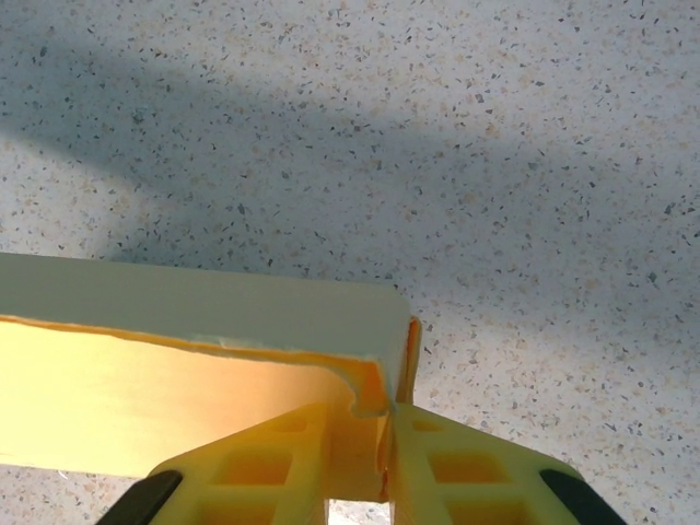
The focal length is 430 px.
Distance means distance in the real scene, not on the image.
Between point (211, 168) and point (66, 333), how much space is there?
5.37 inches

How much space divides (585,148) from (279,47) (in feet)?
0.502

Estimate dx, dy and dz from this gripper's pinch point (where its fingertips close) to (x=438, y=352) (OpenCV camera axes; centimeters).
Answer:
(3.8, 0.4, 10.1)

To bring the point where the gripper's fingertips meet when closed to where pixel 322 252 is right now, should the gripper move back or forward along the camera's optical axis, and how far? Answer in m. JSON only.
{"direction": "forward", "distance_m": 0.108}

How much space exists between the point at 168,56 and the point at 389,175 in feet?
0.418

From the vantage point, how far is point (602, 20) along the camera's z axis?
0.197 m

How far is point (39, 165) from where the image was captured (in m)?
0.215

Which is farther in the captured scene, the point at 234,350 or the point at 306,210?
the point at 306,210

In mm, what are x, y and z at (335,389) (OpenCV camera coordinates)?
(-3, 24, 85)

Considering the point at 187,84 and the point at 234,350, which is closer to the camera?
the point at 234,350

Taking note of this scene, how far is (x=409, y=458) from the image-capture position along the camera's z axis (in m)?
0.067

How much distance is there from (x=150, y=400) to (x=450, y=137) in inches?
6.53

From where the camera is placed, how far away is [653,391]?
18.5cm

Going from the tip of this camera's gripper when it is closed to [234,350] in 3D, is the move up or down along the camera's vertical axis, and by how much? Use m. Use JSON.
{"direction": "up", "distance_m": 0.019}

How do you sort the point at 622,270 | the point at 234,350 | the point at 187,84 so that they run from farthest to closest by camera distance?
the point at 187,84 > the point at 622,270 > the point at 234,350

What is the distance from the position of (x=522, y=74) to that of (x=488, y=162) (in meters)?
0.045

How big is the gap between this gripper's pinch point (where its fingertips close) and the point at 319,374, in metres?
0.018

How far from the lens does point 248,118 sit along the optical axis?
0.208 meters

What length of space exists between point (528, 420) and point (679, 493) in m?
0.069

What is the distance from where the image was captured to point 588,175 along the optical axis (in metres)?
0.193

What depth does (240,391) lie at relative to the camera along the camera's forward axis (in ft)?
0.291

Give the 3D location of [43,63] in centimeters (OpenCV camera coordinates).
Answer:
(-15.9, -10.5, 21.9)

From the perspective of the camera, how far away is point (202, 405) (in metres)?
0.091

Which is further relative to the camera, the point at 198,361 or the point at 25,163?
the point at 25,163

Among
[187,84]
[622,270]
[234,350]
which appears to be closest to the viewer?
[234,350]

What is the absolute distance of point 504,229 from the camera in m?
0.195

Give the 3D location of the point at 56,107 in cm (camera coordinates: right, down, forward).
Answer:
(-15.1, -8.1, 21.7)
